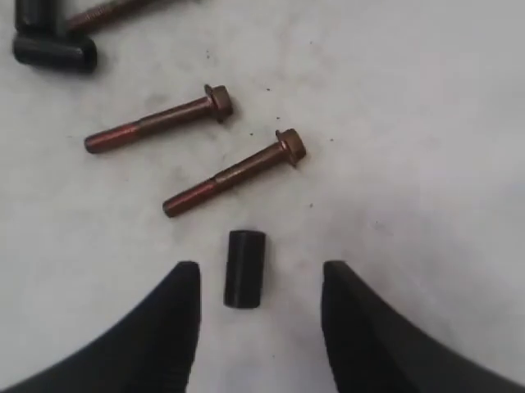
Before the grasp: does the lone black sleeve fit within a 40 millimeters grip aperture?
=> yes
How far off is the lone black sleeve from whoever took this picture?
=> The lone black sleeve has a depth from the camera of 189 millimeters.
